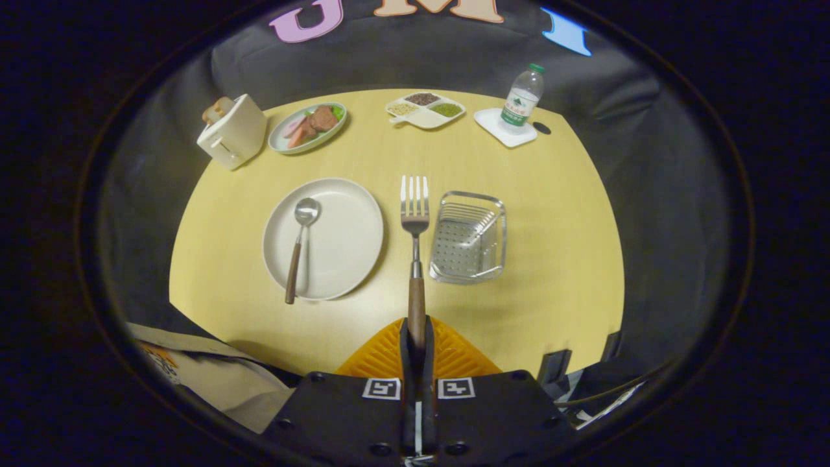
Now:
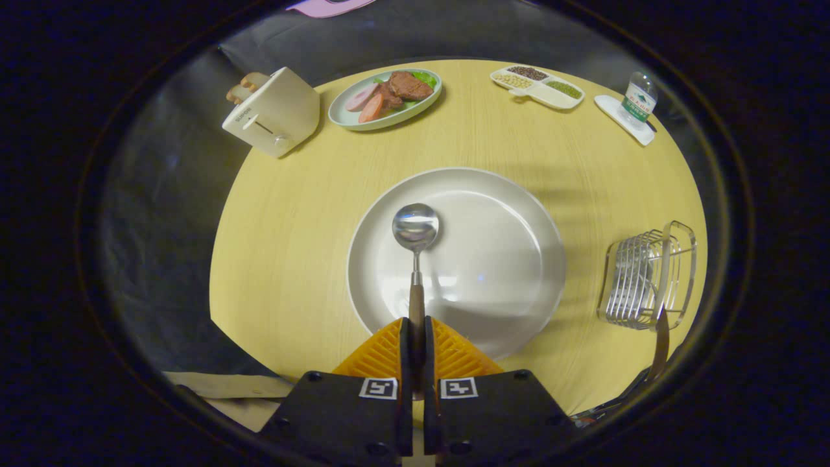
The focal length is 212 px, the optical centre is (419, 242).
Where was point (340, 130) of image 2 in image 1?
[274, 153]
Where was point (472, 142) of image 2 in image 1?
[352, 162]
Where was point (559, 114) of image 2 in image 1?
[428, 133]
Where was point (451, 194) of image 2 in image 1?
[328, 196]
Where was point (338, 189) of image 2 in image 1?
[268, 194]
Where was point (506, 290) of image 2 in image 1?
[353, 252]
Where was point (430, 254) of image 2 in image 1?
[312, 232]
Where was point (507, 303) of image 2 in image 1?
[354, 260]
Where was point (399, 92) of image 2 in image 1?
[315, 125]
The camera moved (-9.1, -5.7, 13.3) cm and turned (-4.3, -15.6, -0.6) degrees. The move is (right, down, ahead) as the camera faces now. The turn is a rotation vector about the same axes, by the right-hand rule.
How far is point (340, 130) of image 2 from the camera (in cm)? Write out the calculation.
Same point in image 1: (274, 153)
Lens distortion: too large to triangulate
Depth ≈ 30.1 cm
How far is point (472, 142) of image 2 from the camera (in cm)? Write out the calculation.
Same point in image 1: (352, 162)
Lens distortion: too large to triangulate
Depth ≈ 23.4 cm
